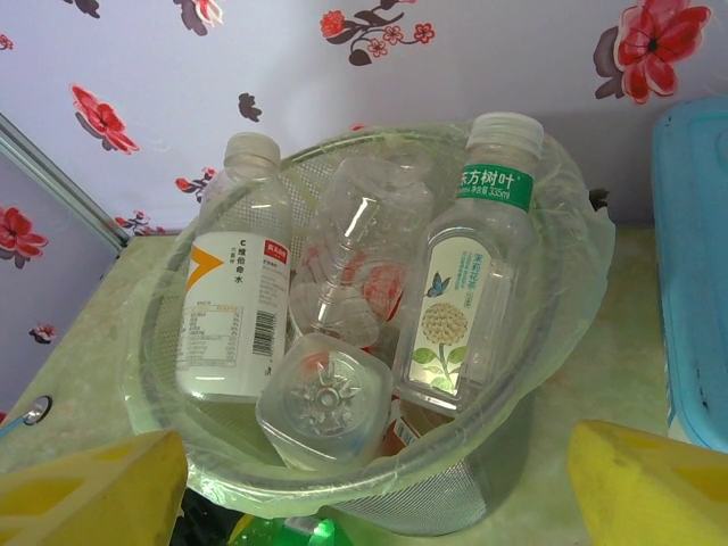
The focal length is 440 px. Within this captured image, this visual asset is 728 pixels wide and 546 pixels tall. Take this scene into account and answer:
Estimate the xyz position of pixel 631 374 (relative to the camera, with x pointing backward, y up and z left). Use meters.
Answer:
(-0.444, -0.102, -0.268)

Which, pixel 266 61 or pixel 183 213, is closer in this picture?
pixel 266 61

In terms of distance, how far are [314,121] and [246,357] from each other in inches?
15.76

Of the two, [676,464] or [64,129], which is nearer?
[676,464]

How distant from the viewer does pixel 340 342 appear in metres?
0.235

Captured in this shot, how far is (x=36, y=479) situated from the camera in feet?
0.234

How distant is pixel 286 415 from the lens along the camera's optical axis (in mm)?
213

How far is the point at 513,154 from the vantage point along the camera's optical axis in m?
0.249

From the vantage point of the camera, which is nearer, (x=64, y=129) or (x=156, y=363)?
(x=156, y=363)

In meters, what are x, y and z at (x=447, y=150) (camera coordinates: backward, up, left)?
(-0.335, 0.093, -0.061)

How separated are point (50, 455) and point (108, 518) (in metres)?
0.710

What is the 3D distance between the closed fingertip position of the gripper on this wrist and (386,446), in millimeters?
135

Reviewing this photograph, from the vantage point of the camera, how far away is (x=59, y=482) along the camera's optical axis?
0.233 ft

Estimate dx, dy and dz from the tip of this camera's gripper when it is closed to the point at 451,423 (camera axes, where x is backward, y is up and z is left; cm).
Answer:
(-9.9, -2.8, -3.5)

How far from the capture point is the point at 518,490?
0.412 metres

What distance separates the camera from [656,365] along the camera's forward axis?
44.1 cm

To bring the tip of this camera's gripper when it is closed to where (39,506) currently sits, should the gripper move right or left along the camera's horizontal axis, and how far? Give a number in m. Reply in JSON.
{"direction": "left", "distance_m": 0.055}

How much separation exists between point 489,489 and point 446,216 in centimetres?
24.8

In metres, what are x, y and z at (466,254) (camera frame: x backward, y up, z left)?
(-0.233, 0.010, -0.052)

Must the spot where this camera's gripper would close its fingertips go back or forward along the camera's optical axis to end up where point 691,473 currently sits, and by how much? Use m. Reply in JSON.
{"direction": "back", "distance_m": 0.024}

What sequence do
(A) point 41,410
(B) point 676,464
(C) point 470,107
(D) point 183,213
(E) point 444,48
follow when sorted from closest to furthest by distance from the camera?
1. (B) point 676,464
2. (E) point 444,48
3. (C) point 470,107
4. (A) point 41,410
5. (D) point 183,213

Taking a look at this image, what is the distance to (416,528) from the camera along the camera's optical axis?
37.8 centimetres

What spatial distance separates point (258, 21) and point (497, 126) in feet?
1.192

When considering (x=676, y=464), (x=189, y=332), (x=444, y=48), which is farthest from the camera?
(x=444, y=48)

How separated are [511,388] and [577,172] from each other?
13.7cm

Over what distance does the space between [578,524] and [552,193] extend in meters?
0.306

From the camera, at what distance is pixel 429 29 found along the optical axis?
17.63 inches
